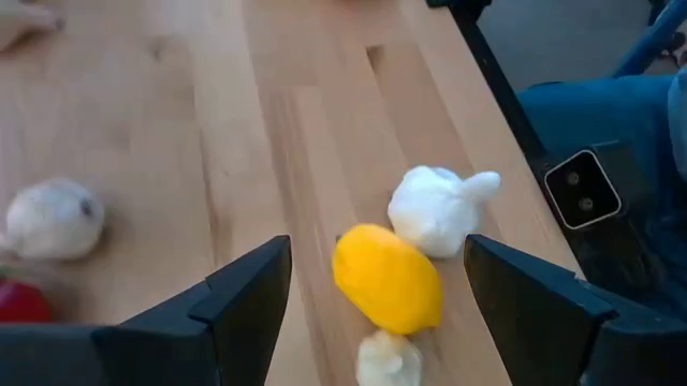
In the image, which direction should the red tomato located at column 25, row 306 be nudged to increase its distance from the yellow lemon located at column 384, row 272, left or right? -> left
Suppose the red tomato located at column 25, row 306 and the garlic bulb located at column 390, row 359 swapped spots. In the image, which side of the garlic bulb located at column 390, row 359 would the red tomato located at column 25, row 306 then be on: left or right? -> right
